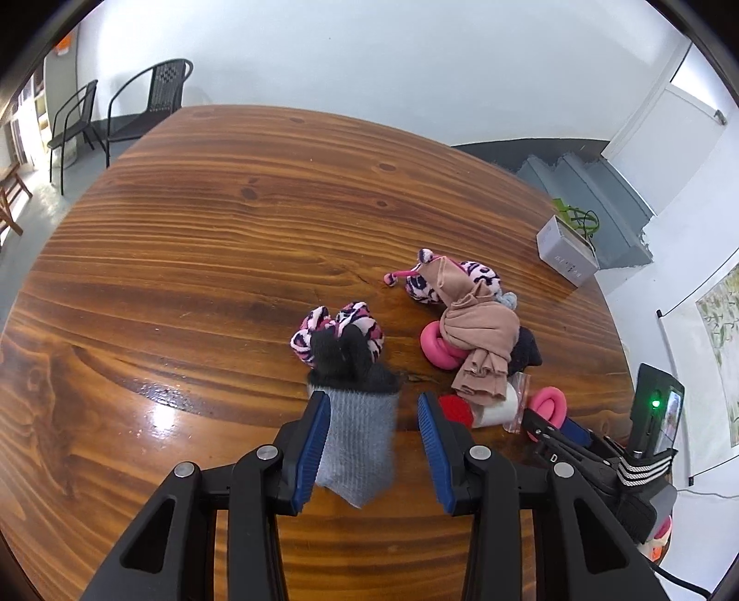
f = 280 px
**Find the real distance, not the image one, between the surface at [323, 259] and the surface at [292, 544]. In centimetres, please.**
25.6 cm

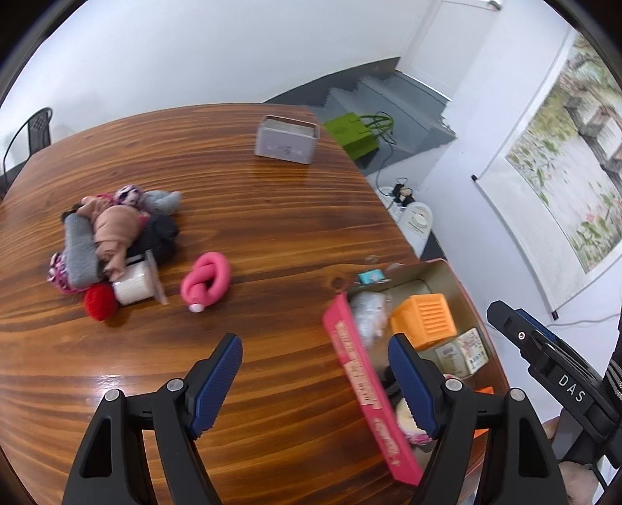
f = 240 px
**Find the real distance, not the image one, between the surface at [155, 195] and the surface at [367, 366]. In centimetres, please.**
31.7 cm

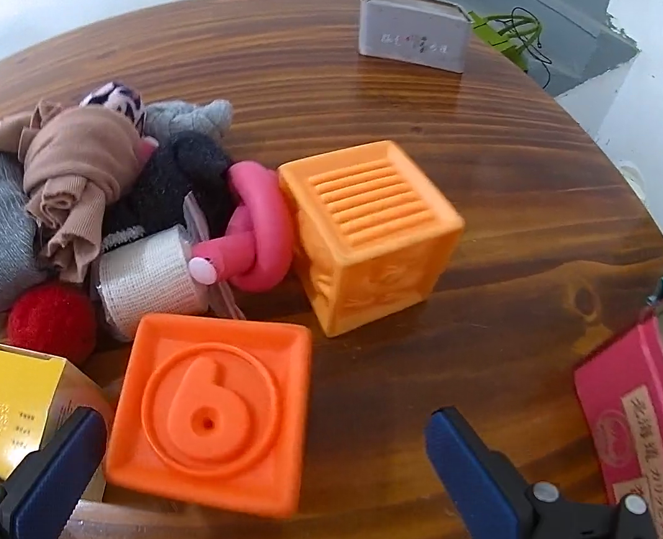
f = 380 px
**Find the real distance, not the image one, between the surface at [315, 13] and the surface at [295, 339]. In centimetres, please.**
46.8 cm

